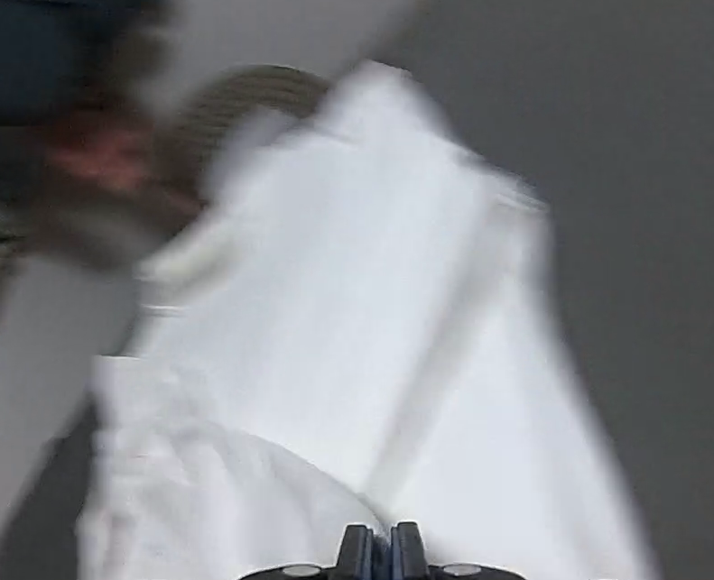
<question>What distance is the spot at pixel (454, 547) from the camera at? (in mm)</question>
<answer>223</answer>
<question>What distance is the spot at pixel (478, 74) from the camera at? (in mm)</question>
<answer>367</answer>
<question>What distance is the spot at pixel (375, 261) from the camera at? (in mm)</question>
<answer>341</answer>
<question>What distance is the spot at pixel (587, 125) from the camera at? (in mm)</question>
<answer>277</answer>
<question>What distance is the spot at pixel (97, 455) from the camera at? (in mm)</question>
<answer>600</answer>
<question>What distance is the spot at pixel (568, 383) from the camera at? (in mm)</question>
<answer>221</answer>
